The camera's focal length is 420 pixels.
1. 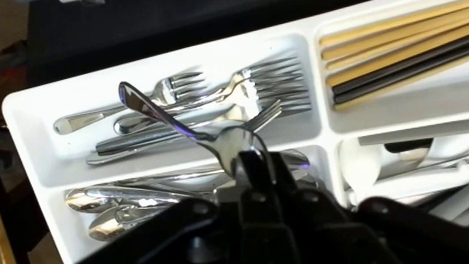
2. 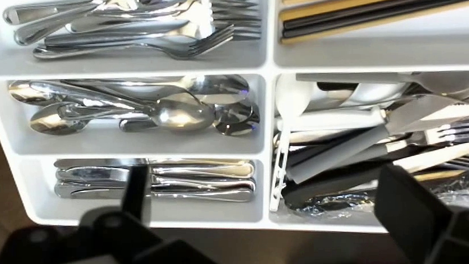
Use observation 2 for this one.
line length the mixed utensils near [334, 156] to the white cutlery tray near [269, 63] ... 0.125 m
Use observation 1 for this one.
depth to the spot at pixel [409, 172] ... 0.381 m
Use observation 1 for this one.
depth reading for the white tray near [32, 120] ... 0.386 m
